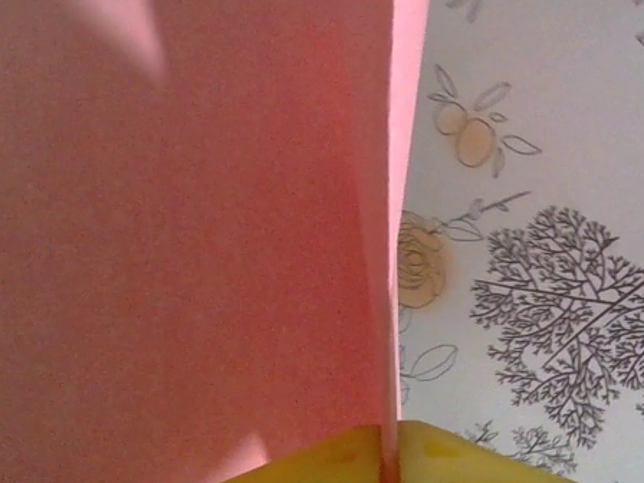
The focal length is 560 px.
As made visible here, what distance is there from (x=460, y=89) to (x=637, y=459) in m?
0.10

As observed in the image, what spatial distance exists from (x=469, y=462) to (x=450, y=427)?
0.10m

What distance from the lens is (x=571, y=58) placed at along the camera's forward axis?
123mm

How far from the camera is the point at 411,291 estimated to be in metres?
0.17

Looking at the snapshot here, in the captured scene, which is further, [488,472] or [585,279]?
[585,279]

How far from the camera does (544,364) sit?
14.1 centimetres

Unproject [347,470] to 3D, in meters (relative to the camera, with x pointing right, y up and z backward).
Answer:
(0.003, -0.030, -0.074)

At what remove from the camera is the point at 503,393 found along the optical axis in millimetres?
151

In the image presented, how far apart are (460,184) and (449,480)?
9.5 cm

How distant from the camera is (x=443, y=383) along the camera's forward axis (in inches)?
6.54

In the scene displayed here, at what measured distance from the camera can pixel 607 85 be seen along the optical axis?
4.65 inches

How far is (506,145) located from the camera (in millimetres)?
138

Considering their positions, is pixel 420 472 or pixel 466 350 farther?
pixel 466 350

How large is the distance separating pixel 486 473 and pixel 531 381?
0.08m

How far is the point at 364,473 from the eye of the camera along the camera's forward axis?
0.237 feet

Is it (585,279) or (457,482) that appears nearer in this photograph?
(457,482)

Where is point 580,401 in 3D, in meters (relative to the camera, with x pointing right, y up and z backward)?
(0.065, -0.041, -0.135)

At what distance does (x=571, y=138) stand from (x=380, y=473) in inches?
3.60

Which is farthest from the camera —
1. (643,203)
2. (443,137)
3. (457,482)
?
(443,137)

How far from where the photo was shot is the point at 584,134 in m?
0.12

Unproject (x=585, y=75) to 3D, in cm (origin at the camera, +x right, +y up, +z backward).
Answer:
(6.0, 3.8, -12.1)

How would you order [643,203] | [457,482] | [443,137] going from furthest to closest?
[443,137] → [643,203] → [457,482]
